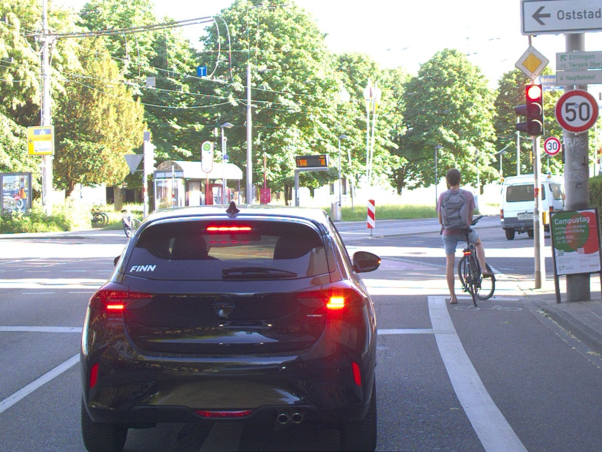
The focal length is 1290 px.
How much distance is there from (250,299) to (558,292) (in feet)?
45.5

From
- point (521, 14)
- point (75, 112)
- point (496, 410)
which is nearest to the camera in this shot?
point (496, 410)

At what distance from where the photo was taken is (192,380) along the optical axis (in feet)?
22.7

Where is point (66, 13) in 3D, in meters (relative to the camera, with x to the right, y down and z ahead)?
(-11.06, -9.95, 60.98)

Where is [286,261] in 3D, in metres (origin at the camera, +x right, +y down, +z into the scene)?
(-0.08, 0.20, 7.23)

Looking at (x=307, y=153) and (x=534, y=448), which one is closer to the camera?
(x=534, y=448)

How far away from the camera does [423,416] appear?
29.3 feet

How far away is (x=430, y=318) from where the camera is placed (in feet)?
52.3

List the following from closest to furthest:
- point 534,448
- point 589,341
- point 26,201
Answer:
point 534,448, point 589,341, point 26,201

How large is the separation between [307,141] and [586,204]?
38.5 metres

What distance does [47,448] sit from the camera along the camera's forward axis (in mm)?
7777

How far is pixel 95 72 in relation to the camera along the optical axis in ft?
209

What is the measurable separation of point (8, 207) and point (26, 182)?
19.5ft

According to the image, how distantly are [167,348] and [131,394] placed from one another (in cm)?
32

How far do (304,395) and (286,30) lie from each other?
68876 millimetres

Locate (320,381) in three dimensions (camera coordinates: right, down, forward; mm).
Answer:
(106, 827, 6901)

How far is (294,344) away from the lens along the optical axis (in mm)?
6941

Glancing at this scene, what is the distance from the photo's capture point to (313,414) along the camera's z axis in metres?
6.89

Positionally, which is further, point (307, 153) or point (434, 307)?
point (307, 153)

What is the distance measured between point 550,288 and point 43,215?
38.4 m

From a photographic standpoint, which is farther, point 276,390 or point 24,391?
point 24,391

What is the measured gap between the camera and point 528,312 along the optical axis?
16.9 m

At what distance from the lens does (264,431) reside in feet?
24.0
